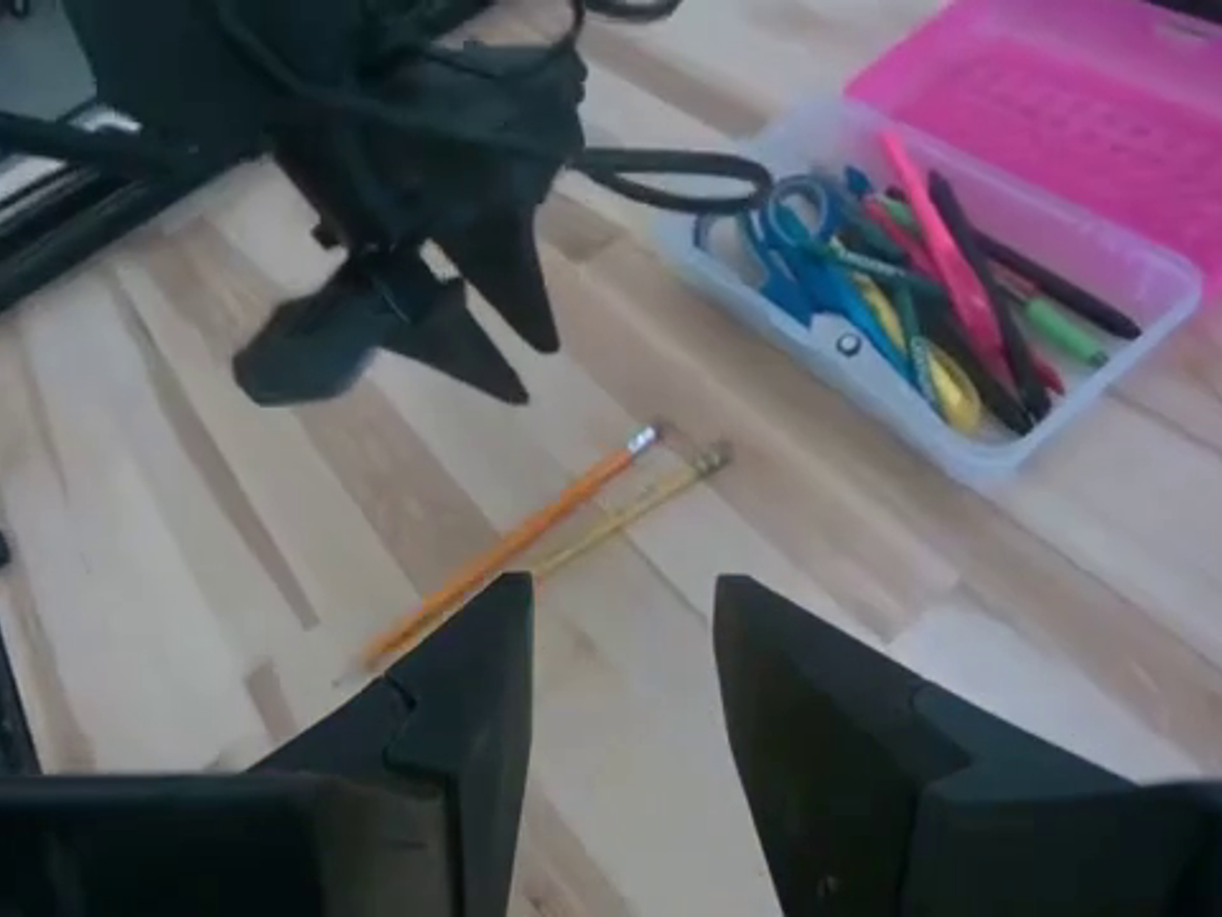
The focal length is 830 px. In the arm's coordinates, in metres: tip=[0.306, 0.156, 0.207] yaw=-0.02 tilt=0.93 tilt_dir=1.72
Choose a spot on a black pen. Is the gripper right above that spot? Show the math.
Black pen: pixel (1017, 352)
Where the gripper would land: (707, 838)
Gap right in the image ≈ 0.153 m
Gap up in the image ≈ 0.189 m
Image right, in the arm's axes = (cos(yaw), sin(yaw)) = (cos(-0.02), sin(-0.02)) = (1.000, -0.020)
Image up, in the arm's axes = (-sin(yaw), cos(yaw)) = (0.020, 1.000)
Move = gap right × image right + gap up × image up = 0.153 × (1.000, -0.020) + 0.189 × (0.020, 1.000) = (0.157, 0.186) m
Target = tip + move = (0.306, 0.156) + (0.157, 0.186) = (0.463, 0.342) m
Length of the move = √(0.157² + 0.186²) = 0.243 m
Lined up (within 0.02 m)? 0.243 ≥ 0.02, so no
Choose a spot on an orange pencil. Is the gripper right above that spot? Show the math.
Orange pencil: pixel (614, 462)
Where the gripper would land: (707, 838)
Gap right in the image ≈ -0.028 m
Gap up in the image ≈ 0.167 m
Image right, in the arm's axes = (cos(yaw), sin(yaw)) = (cos(-0.02), sin(-0.02)) = (1.000, -0.020)
Image up, in the arm's axes = (-sin(yaw), cos(yaw)) = (0.020, 1.000)
Move = gap right × image right + gap up × image up = -0.028 × (1.000, -0.020) + 0.167 × (0.020, 1.000) = (-0.025, 0.168) m
Target = tip + move = (0.306, 0.156) + (-0.025, 0.168) = (0.281, 0.324) m
Length of the move = √((-0.025)² + 0.168²) = 0.170 m
Lined up (within 0.02 m)? 0.170 ≥ 0.02, so no
